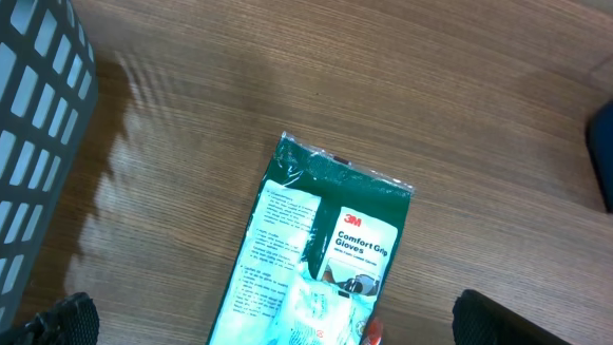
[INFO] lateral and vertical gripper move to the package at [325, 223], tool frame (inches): 1.7 right / 3.4 down
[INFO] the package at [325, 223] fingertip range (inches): 8.2
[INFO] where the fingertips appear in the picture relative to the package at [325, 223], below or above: below
